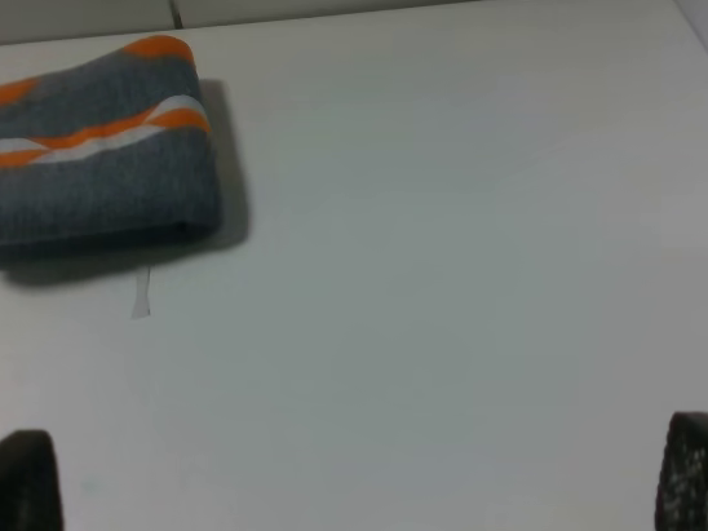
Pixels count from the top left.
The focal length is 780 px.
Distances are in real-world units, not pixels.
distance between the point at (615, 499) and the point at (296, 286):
208 mm
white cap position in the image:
not found
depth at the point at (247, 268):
479 mm
